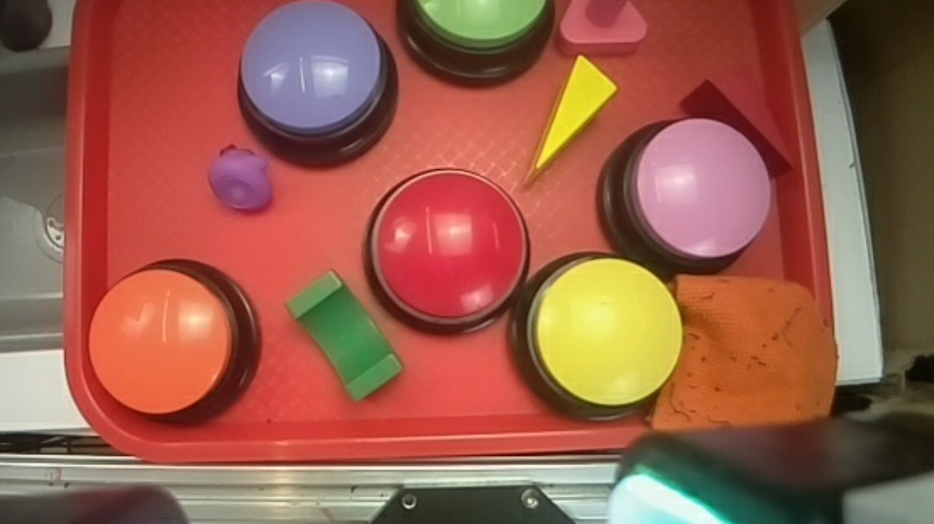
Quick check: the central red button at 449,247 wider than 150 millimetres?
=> No
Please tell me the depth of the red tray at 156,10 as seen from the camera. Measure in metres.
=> 0.315 metres
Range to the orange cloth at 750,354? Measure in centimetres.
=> 26.9 centimetres
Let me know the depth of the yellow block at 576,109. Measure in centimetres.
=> 27.7 centimetres
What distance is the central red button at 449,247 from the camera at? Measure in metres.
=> 0.276 metres
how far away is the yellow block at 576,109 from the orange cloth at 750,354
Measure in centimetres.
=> 15.0 centimetres
